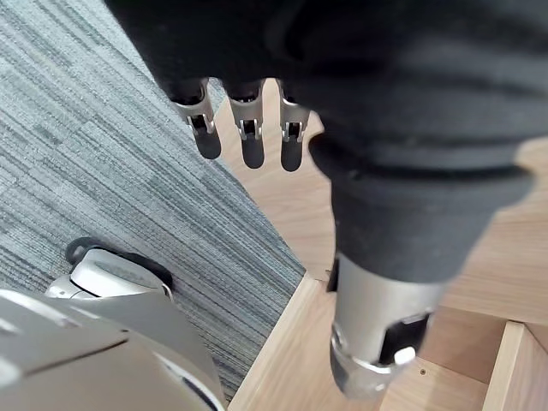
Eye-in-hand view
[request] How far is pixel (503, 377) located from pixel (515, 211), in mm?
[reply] 199 millimetres
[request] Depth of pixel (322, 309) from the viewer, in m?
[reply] 0.633 metres
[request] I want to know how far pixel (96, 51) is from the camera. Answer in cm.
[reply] 51.4 centimetres
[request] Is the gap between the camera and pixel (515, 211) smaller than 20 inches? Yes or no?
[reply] Yes
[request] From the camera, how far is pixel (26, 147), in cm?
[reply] 45.0 centimetres
